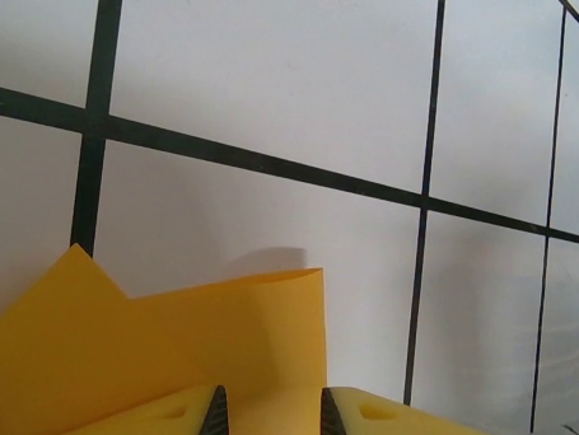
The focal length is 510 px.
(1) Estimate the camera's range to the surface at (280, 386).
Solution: The surface at (280, 386) is at a depth of 10.8 cm.
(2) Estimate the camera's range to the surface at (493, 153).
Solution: The surface at (493, 153) is at a depth of 18.0 cm.
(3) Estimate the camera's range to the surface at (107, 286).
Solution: The surface at (107, 286) is at a depth of 8.0 cm.
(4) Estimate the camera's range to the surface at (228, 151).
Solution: The surface at (228, 151) is at a depth of 9.8 cm.
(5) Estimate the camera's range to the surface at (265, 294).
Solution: The surface at (265, 294) is at a depth of 10.4 cm.
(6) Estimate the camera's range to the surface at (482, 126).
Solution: The surface at (482, 126) is at a depth of 17.4 cm.
